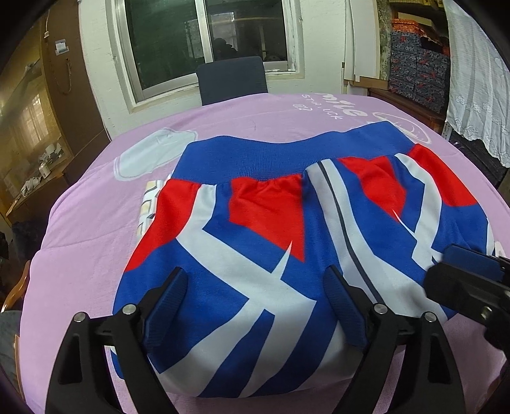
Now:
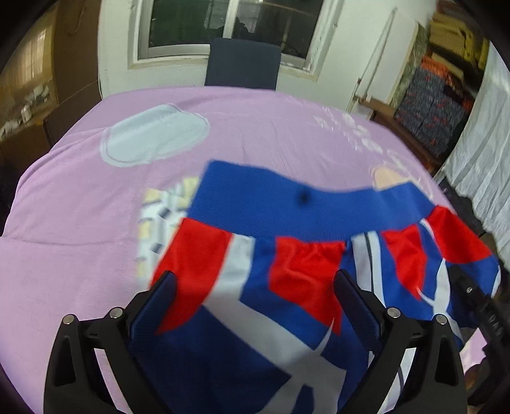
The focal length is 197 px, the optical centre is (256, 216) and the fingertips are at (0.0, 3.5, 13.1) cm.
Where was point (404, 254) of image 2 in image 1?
[371, 176]
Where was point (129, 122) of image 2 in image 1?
[134, 149]
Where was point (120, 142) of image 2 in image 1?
[129, 165]
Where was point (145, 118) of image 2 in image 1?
[146, 144]
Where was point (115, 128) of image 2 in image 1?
[123, 155]
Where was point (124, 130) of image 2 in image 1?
[130, 156]
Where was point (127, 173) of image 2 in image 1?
[136, 183]
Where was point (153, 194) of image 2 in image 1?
[151, 184]
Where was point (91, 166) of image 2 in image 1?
[107, 186]
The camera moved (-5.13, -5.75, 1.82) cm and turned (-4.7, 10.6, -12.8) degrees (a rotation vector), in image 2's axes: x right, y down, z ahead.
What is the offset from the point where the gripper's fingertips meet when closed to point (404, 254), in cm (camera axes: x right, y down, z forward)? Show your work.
In image 1: (371, 176)
Lens distortion: too large to triangulate
Estimated depth ≈ 13.6 cm
Right of the camera ≈ 13.3 cm
Down from the camera ≈ 3.4 cm
From the fingertips = (right, down, depth) − fingertips = (13.3, 3.4, 13.6) − (0.0, 3.5, 13.1) = (13.3, -0.1, 0.5) cm
If I closed now, would that point be between the fingertips? no
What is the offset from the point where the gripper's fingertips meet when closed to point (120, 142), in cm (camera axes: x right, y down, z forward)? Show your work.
In image 1: (129, 165)
Lens distortion: too large to triangulate
Estimated depth ≈ 20.0 cm
Right of the camera ≈ -17.8 cm
Down from the camera ≈ -9.8 cm
From the fingertips = (right, down, depth) − fingertips = (-17.8, -9.8, 20.0) − (0.0, 3.5, 13.1) = (-17.8, -13.3, 6.9) cm
If I closed now, would that point be between the fingertips? no
